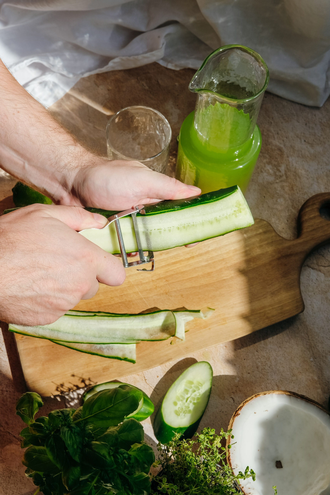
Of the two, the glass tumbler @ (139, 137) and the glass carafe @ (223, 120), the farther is the glass tumbler.
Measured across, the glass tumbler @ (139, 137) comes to 7 cm.
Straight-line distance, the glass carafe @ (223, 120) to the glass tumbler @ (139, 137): 16 cm.
